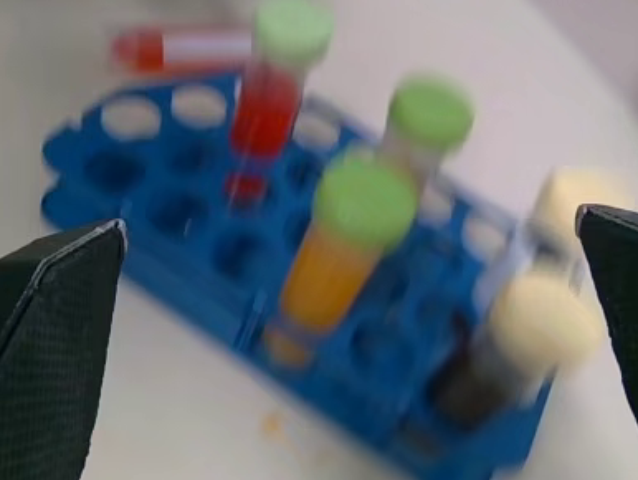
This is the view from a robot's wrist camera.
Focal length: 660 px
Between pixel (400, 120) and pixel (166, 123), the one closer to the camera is pixel (400, 120).
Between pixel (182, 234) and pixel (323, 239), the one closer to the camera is pixel (323, 239).
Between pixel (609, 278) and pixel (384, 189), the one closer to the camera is pixel (609, 278).
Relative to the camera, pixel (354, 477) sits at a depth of 11.2 in.
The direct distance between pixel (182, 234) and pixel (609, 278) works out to 8.5 in.
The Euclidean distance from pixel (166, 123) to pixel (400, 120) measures 4.7 in.
